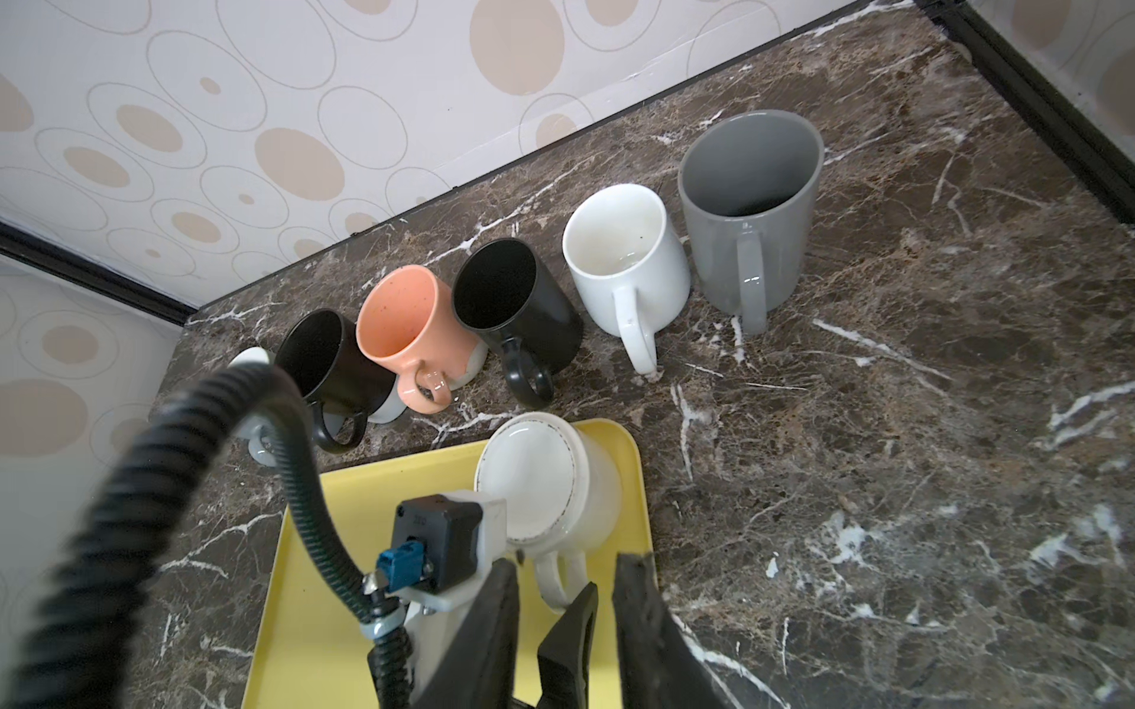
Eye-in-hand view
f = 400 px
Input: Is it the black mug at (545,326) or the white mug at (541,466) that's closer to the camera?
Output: the white mug
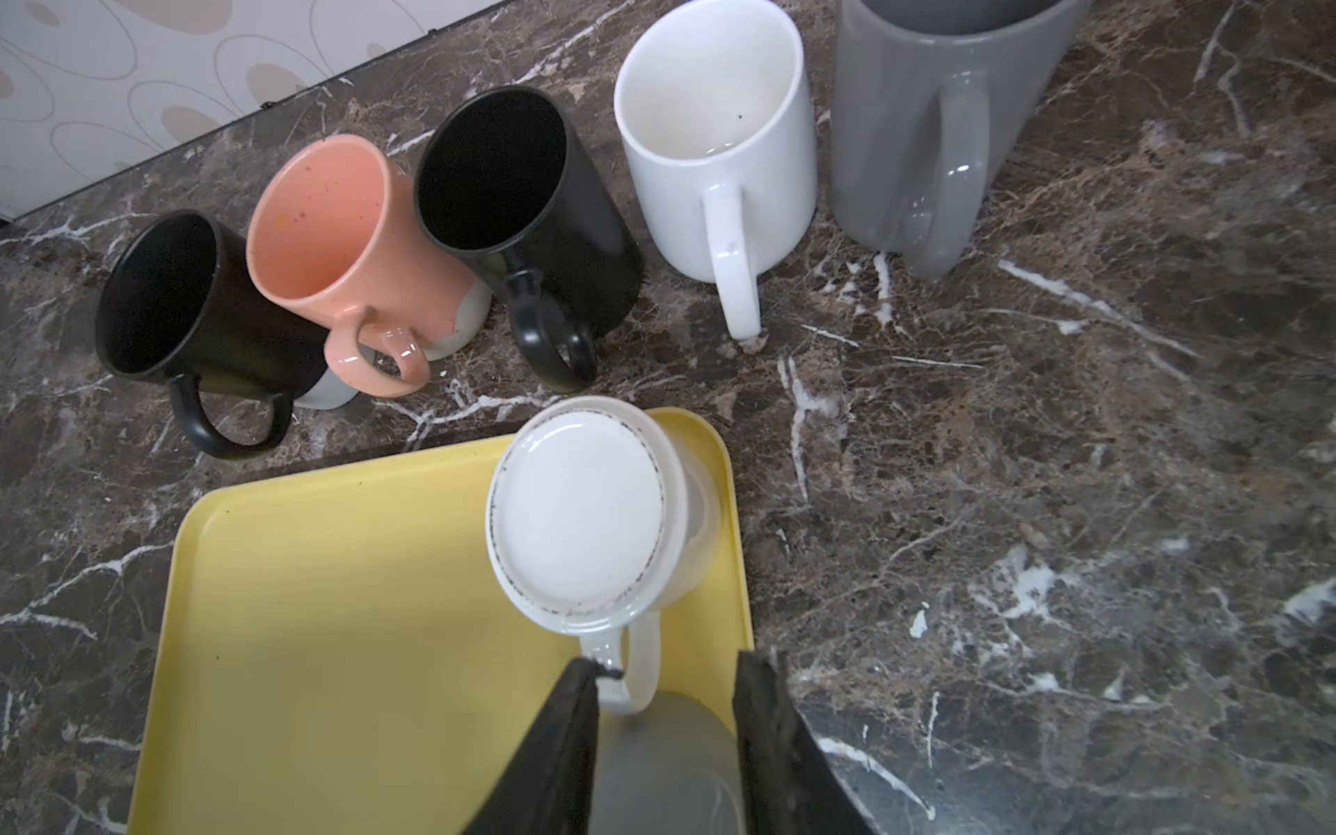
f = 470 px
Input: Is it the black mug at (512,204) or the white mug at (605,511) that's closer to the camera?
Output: the white mug
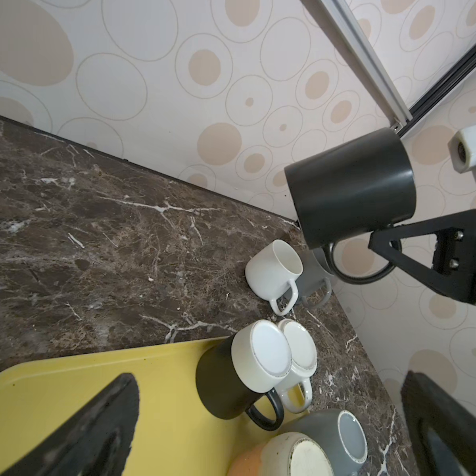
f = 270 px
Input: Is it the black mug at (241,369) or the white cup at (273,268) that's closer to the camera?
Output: the black mug
